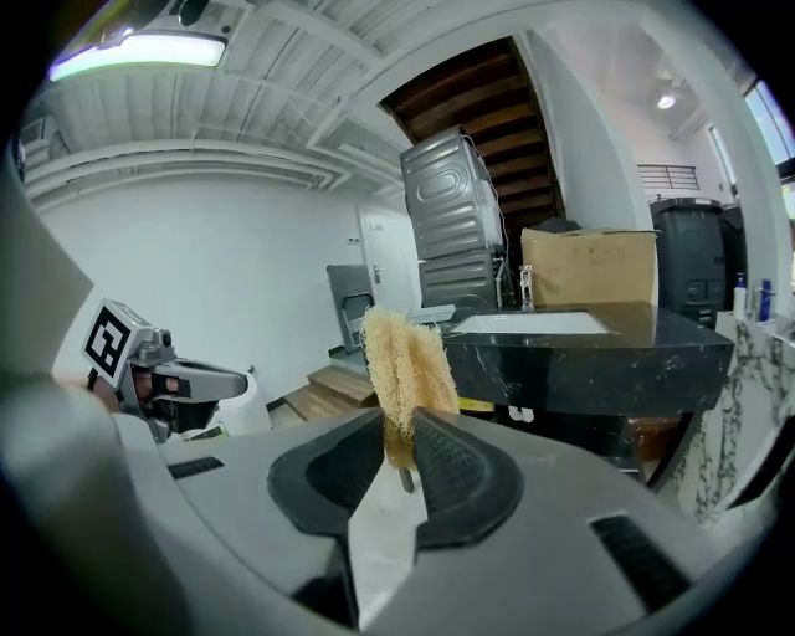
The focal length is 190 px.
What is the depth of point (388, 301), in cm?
313.6
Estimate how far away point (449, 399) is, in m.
0.108
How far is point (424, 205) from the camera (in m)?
1.147
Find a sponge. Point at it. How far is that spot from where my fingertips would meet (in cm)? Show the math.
Where the fingertips would meet: pixel (387, 405), depth ≈ 10.7 cm
Sponge: pixel (406, 360), depth ≈ 10.7 cm
Forward = object depth - fingertip depth = 10.7 - 10.7 = 0.0 cm
Right of the fingertips ≈ 1.1 cm
Down from the fingertips ≈ -2.8 cm
Straight-line distance = √(forward² + right² + down²) = √(0.0² + 1.1² + (-2.8)²) = 3.0 cm
